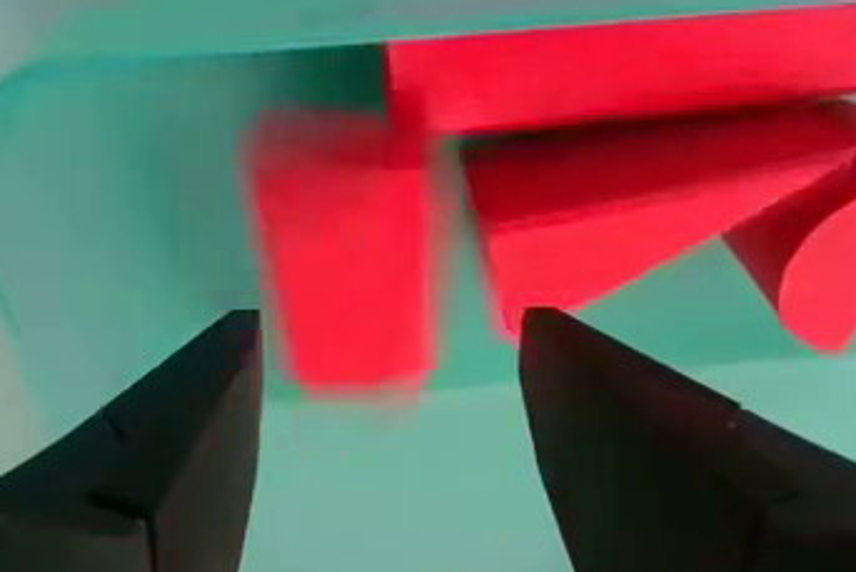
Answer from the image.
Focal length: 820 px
From the gripper, is the red bar block located at (x=647, y=68) toward the left or right edge of the image?
right
The red bar block located at (x=647, y=68) is the destination. Which way should the teal tray located at (x=403, y=548) be pushed: left or right?
right
So to get the teal tray located at (x=403, y=548) to the red bar block located at (x=647, y=68), are we moving it closer to the camera or farther from the camera?
closer
In this photo, would you say the red bar block located at (x=647, y=68) is down or up from the teal tray located at (x=403, y=548)?
up
